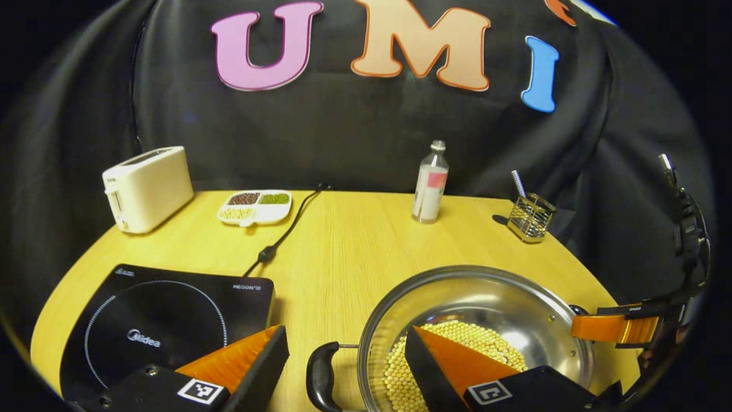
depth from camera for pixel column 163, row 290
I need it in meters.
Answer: Approx. 0.199 meters
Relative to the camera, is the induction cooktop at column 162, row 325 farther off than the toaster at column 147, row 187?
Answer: No
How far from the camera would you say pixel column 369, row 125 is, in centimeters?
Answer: Approx. 57.2 centimeters
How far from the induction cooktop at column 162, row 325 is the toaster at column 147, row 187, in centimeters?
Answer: Approx. 36.5 centimeters
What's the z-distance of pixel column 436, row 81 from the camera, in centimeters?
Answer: Approx. 49.8 centimeters
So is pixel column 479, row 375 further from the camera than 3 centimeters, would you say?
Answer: Yes
